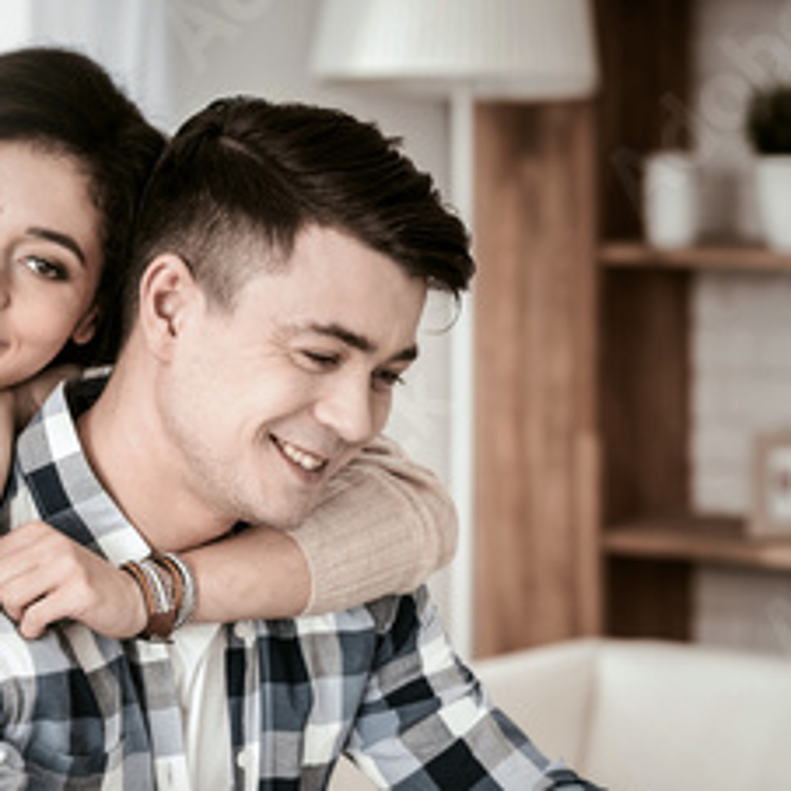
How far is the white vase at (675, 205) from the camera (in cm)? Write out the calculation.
Endpoints: (671, 149), (670, 250)
Real size ≈ 16.6 cm
Size in pixels = √((671 − 670)² + (250 − 149)²) = 101 px
Focal length ≈ 2580 px
Depth = focal length × real size ÷ size in pixels = 2580 × 16.6 ÷ 101 = 424.0 cm
